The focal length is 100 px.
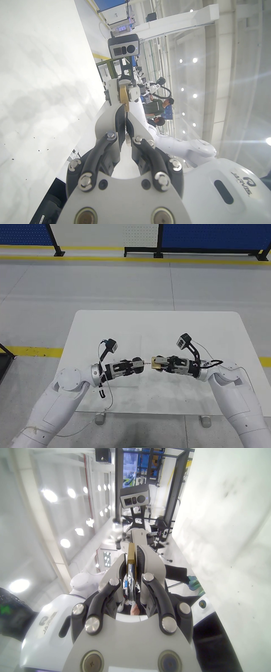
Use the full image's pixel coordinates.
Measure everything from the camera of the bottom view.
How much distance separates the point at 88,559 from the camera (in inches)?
177.27

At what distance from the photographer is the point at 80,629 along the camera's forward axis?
6.1 centimetres

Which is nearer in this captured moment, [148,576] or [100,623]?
[100,623]

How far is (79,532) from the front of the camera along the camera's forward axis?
4.437 m

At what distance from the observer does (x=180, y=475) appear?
3.382 feet

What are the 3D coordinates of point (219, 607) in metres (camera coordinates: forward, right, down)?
(0.214, 0.189, 0.114)

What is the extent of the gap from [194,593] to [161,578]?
4.080ft

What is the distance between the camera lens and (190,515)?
383 mm

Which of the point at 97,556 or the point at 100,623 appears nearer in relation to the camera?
the point at 100,623

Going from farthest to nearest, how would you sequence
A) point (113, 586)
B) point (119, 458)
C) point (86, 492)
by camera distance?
1. point (86, 492)
2. point (119, 458)
3. point (113, 586)

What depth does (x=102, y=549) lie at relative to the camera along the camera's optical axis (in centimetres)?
525.3

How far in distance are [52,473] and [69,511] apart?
4.112ft

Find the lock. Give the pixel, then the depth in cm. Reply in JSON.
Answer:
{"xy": [131, 552], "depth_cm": 11.7}

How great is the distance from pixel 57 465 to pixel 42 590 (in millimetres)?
4272

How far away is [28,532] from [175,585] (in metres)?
3.932

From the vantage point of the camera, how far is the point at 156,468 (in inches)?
153.40

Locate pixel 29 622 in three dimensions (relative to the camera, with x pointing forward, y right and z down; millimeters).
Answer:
(333, -378, 241)

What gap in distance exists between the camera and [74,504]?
3.937 metres
